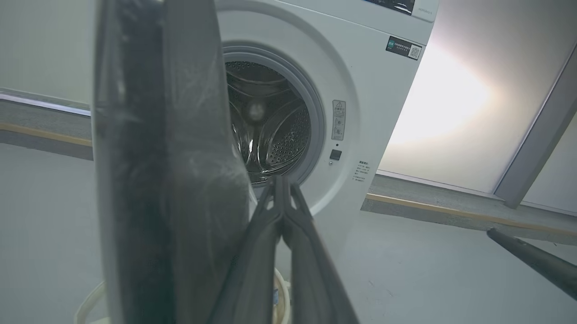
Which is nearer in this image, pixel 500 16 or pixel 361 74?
pixel 361 74

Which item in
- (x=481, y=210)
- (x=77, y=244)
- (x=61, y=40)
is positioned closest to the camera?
(x=77, y=244)

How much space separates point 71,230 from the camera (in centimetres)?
63.8

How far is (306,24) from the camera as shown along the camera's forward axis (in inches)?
13.88

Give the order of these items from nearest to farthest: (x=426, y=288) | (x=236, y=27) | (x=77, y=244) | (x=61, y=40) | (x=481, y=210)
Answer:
(x=236, y=27) → (x=77, y=244) → (x=426, y=288) → (x=61, y=40) → (x=481, y=210)

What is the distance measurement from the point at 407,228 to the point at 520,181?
2.956 feet

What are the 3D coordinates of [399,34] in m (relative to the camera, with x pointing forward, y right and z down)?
(0.359, 0.189, -0.204)

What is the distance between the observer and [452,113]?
4.177ft

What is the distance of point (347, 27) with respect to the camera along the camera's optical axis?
1.159 feet

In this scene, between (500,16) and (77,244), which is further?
(500,16)

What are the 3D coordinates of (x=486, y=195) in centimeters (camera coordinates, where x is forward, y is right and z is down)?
(143.4, 135.0, 26.2)

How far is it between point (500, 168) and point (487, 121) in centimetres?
37.2

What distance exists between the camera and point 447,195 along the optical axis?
132.0 centimetres

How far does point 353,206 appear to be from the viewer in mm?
483

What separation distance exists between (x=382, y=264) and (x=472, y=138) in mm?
1062

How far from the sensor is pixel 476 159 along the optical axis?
137.4 centimetres

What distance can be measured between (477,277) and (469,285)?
92 mm

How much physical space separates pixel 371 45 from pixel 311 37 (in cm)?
10.1

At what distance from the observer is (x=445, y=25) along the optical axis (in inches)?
43.17

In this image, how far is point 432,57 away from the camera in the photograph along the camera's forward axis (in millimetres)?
1158

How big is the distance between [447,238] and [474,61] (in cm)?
96.5

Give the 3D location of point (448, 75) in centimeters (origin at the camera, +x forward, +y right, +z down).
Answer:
(119.1, 90.0, -45.1)

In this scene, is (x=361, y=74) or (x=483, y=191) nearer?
(x=361, y=74)
